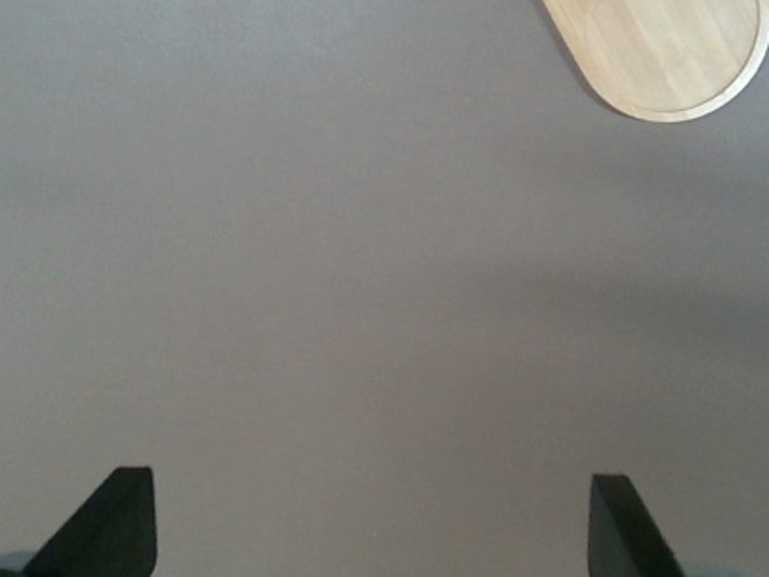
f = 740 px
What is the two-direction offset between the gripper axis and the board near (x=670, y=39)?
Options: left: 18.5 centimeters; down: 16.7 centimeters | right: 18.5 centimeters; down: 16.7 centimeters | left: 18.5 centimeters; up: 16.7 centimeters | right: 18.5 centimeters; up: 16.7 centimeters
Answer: right: 18.5 centimeters; up: 16.7 centimeters
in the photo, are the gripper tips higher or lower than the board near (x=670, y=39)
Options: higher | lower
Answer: lower
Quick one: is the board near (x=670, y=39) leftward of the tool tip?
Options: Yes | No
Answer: No
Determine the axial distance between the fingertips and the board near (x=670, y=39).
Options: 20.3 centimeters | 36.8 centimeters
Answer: 36.8 centimeters
